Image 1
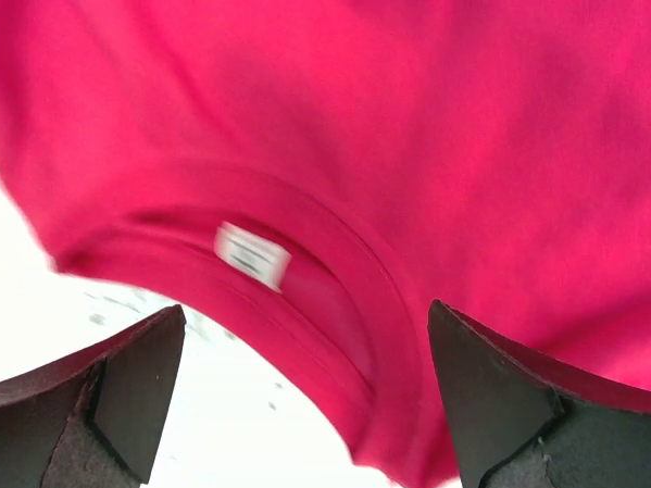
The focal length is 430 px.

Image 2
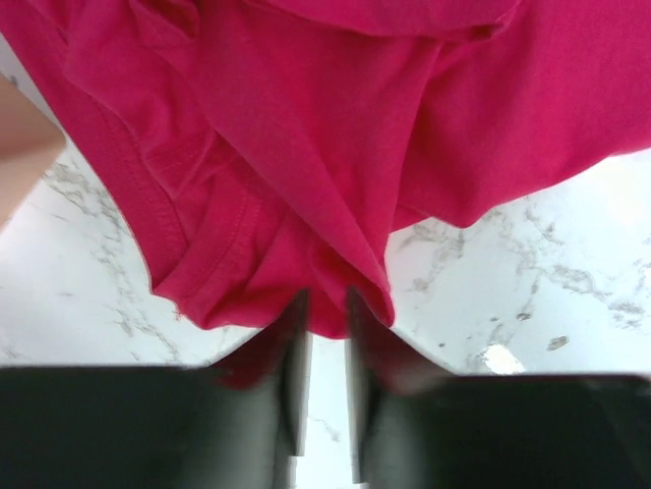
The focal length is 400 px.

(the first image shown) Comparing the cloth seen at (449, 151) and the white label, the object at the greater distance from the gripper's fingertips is the cloth.
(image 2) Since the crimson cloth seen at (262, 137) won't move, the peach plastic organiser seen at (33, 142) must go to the right in the image to meet it.
